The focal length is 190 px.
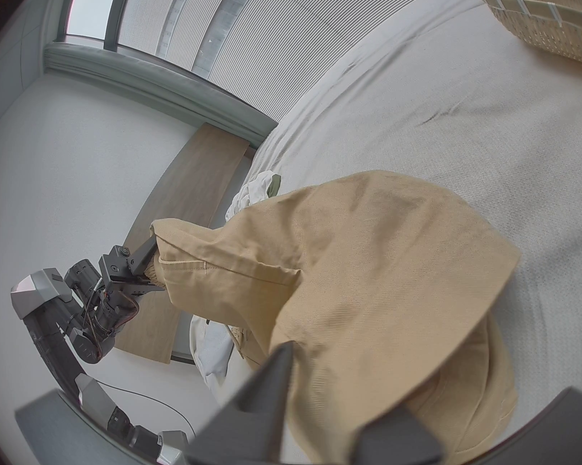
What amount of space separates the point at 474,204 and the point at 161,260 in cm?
32.3

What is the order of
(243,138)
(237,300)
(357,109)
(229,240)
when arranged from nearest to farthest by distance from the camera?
(237,300), (229,240), (357,109), (243,138)

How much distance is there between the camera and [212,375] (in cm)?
41.6

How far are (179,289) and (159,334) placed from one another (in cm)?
79.2

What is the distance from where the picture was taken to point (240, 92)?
44.28 inches

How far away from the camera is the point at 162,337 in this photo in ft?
2.303

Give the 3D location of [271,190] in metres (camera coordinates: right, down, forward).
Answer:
(-0.057, -0.121, 0.533)

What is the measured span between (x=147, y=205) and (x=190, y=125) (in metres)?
0.749

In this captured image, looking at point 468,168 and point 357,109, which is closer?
point 468,168

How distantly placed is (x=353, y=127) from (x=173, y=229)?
32.4 centimetres

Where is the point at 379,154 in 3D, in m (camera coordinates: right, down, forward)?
(0.109, -0.100, 0.210)

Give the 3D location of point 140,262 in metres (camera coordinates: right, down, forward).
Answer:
(-0.203, 0.037, 0.213)

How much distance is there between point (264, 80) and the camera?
1.026 m

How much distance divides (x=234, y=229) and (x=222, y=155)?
1.198 metres

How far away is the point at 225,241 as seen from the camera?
0.692 ft

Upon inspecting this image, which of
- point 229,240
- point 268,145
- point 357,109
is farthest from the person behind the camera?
point 268,145

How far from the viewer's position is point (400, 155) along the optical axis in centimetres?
17.8

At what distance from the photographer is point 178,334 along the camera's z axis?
2.485ft

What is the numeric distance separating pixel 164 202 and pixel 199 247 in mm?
971

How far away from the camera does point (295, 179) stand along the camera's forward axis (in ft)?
1.410

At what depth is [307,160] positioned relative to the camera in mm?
416

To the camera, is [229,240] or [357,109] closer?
[229,240]
